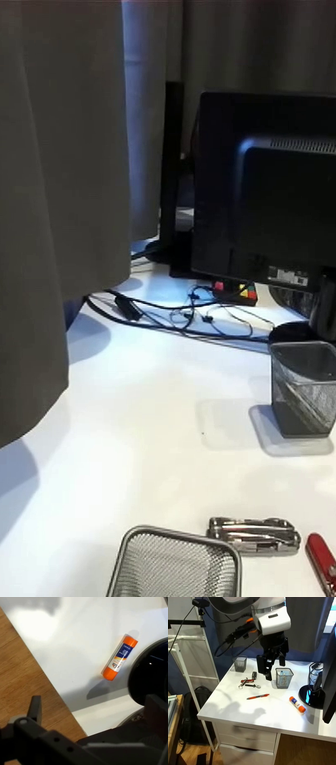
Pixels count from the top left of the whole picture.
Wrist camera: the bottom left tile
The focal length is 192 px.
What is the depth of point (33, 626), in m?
0.38
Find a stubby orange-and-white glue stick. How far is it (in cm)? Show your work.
Position in the image: (120, 658)
Endpoints: (106, 678), (132, 637)
Apparent size = sqrt((132 - 106)^2 + (678 - 637)^2) = 49 px
Physical size: about 10.4 cm
Distance = focal length * physical size / apparent size = 192 * 10.4 / 49 = 40.8 cm
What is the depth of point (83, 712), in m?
0.51
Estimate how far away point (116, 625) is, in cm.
41.2
